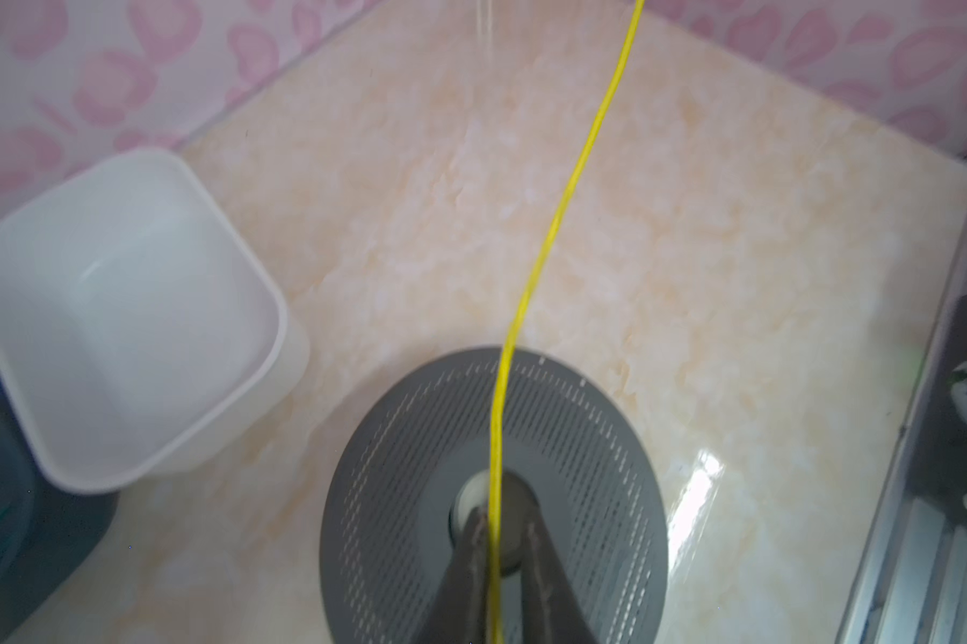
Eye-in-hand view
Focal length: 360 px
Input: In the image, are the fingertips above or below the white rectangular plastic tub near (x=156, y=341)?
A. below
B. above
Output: A
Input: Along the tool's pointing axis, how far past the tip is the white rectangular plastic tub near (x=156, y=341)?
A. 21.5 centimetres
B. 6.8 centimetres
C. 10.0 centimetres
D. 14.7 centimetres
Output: A
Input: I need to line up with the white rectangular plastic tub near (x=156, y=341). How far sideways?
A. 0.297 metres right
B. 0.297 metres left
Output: B
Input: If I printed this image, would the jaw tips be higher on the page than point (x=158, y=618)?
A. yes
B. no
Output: A
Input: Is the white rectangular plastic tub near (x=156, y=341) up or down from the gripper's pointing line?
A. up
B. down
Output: B
